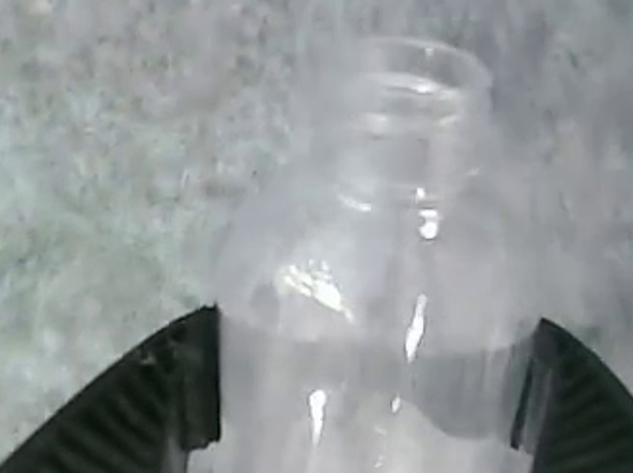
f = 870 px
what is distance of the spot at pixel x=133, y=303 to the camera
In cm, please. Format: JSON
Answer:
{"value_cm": 18.5}
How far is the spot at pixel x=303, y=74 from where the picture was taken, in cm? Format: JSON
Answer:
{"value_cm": 16.1}
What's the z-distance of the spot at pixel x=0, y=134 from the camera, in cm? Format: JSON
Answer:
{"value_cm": 16.9}
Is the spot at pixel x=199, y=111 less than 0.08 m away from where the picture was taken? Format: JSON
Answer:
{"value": false}
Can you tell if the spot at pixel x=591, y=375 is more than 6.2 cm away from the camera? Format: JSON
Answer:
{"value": true}
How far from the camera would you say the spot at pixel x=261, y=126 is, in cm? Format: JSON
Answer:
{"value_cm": 16.6}
